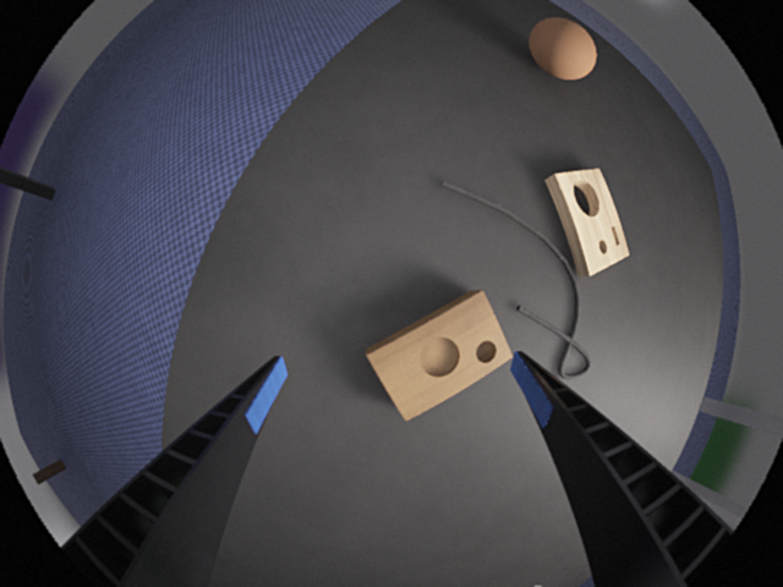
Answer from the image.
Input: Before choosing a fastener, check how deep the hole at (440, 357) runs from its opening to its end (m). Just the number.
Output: 0.004
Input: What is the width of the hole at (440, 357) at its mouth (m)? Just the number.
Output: 0.021
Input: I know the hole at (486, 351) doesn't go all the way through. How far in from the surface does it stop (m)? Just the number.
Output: 0.005
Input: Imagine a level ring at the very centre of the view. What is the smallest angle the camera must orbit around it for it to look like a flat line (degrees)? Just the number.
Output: 85
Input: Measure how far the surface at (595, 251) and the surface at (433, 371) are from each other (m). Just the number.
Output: 0.140
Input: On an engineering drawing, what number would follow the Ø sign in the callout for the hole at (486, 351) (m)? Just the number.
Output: 0.012
